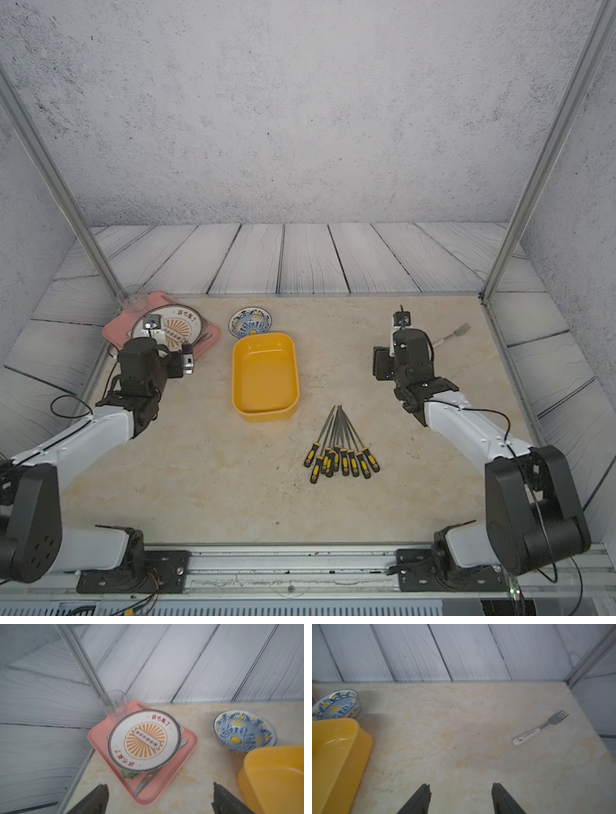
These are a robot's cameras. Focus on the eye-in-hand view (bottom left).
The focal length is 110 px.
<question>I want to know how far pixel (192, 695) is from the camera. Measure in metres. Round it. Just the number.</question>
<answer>0.42</answer>
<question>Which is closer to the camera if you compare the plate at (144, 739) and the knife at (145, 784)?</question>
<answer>knife</answer>
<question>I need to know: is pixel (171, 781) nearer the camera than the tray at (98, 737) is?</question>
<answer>yes</answer>
